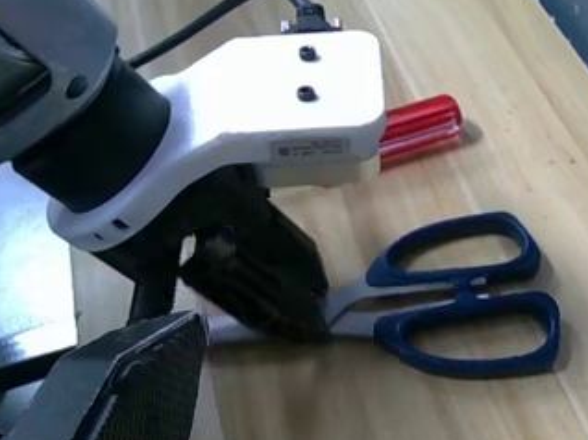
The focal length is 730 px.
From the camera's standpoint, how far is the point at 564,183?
0.339m

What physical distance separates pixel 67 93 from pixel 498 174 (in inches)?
8.23

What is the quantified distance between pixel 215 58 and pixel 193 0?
24.8 cm

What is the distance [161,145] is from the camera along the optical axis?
0.768 feet

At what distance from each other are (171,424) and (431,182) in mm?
279

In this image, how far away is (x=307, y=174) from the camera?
237 mm

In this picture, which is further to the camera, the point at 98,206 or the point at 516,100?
the point at 516,100

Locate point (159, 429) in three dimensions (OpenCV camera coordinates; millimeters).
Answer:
(-15, 24, 84)

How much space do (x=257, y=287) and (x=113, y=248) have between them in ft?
0.172

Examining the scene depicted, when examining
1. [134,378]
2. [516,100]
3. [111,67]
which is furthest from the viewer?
[516,100]

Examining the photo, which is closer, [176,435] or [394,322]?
[176,435]

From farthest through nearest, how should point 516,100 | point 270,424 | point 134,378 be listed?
point 516,100 → point 270,424 → point 134,378

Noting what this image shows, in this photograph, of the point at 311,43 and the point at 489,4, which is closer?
the point at 311,43

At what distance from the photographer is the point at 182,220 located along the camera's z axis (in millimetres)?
249

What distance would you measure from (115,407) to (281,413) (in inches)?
8.58

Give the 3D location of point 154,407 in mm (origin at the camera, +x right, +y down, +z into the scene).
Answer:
(-15, 21, 82)

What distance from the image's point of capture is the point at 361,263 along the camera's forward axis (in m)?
0.325

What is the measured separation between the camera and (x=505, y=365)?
276 mm

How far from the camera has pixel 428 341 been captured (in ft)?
0.968

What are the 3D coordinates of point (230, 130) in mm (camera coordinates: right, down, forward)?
(-18, -26, 223)

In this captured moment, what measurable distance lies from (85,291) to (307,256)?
0.110m

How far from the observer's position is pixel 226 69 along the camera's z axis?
0.239 m

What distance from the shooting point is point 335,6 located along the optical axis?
0.451m
